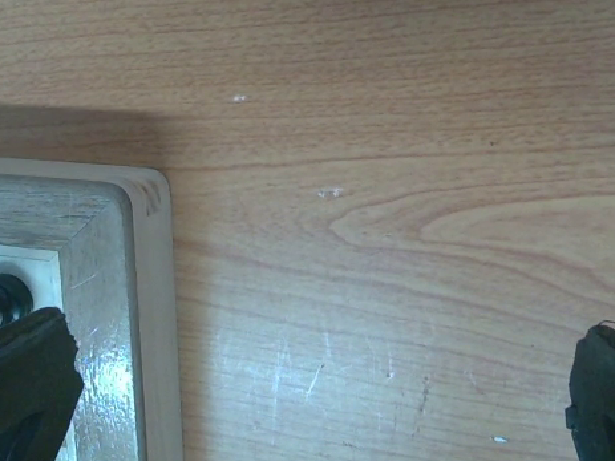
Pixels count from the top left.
Moving straight along its axis, the tool tip reaches the level of the pawn at (x=0, y=300) after 4.2 cm.
To line up with the pawn at (x=0, y=300), the gripper must shift left.
